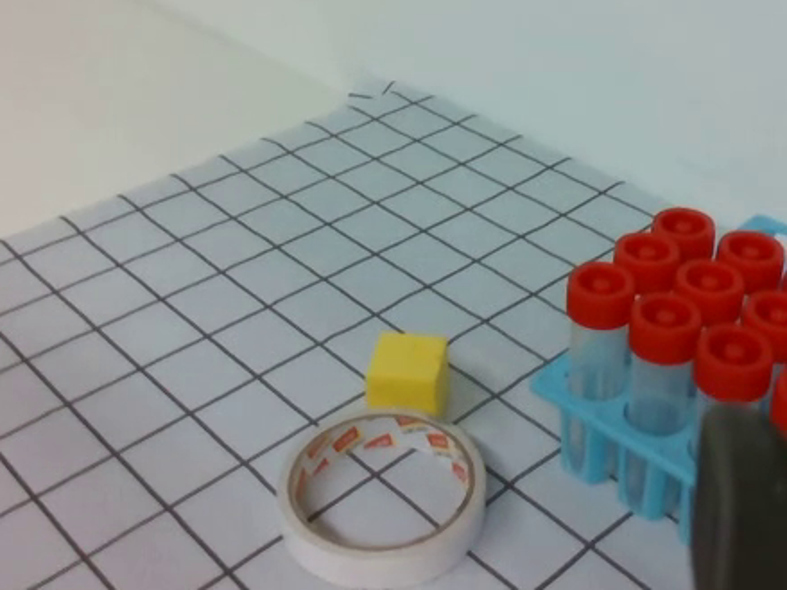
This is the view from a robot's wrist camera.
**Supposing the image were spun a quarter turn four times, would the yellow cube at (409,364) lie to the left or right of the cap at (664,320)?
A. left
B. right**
A

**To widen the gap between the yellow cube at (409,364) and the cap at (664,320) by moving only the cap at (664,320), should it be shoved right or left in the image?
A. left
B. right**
B

